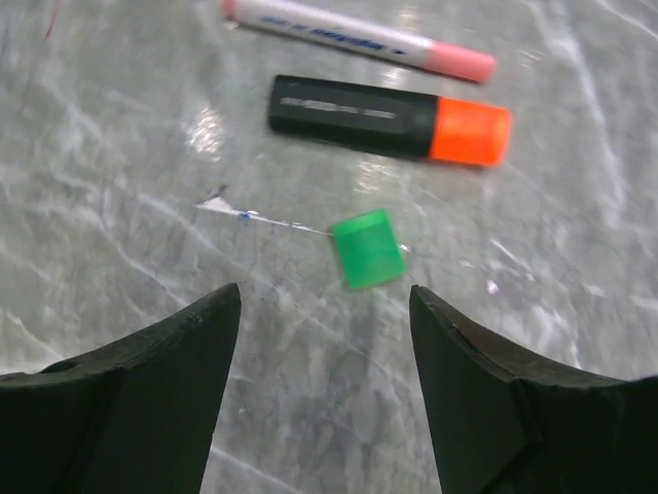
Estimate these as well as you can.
By how much, and which way, is the marker seen at (x=355, y=33) off to the side of the gripper in centimetres?

1.3cm to the right

How far ahead of the fingertips is the marker seen at (x=355, y=33), measured along the gripper's pointing direction?
A: 10.3cm
B: 44.1cm
C: 21.3cm

A

How much reach is still needed along the approach axis to get level with the green cap?
A: 10.1cm
B: 5.4cm
C: 1.5cm
D: 2.9cm

D

What's the horizontal offset of the green cap from the tool tip in this view?
A: 2.1cm to the left
B: 2.1cm to the right

B

